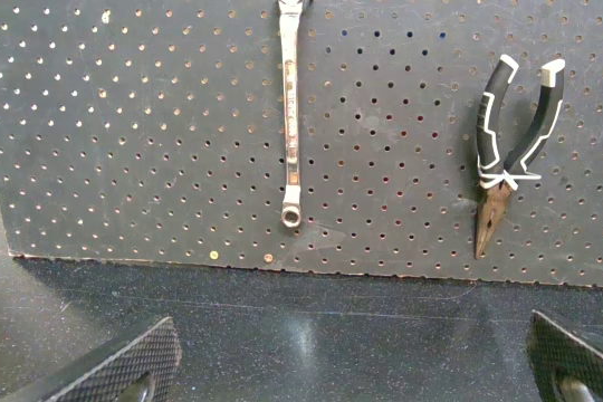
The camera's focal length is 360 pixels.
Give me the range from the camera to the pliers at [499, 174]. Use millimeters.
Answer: 285
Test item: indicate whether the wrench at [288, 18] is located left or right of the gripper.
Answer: left
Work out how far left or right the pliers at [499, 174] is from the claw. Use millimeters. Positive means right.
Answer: +110
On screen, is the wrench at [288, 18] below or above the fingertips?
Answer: above
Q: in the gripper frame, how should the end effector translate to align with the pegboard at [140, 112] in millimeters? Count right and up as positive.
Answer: [-193, +4]
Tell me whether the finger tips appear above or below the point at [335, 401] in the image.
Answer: above
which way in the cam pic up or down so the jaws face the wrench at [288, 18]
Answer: up
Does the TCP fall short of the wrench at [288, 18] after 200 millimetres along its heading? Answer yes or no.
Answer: yes
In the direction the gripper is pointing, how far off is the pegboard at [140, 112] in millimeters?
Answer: 232
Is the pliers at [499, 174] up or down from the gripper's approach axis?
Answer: down
